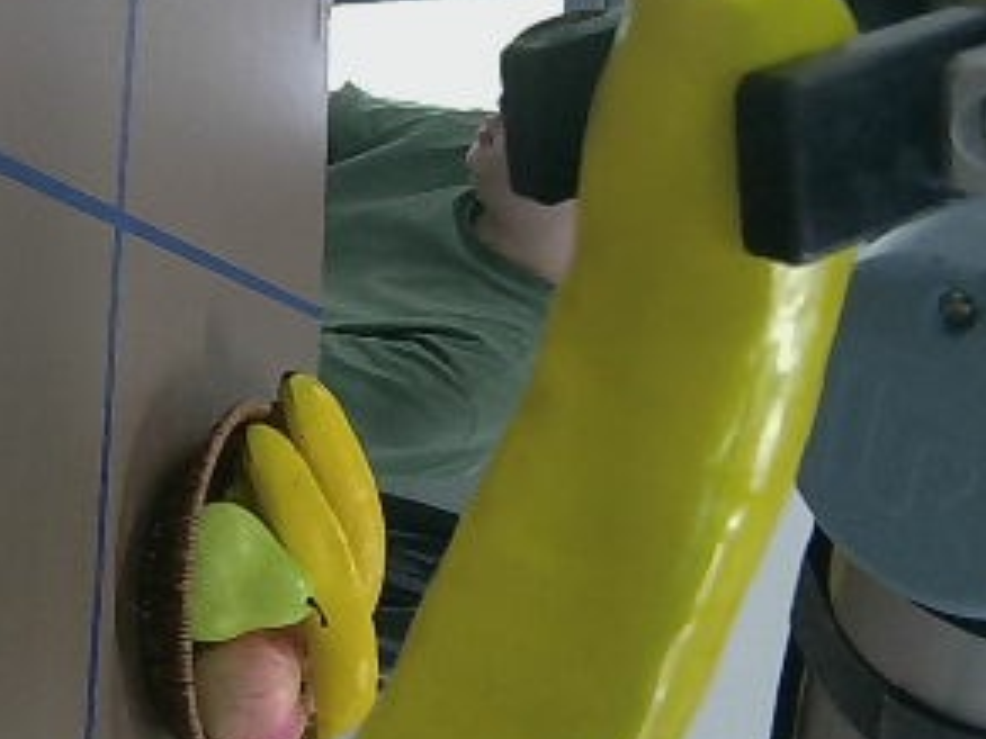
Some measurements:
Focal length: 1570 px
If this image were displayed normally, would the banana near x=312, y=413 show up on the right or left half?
left
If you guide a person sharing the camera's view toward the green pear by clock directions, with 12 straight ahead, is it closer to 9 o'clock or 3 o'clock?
9 o'clock
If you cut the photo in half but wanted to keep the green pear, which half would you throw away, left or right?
right
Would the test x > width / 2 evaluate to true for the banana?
no
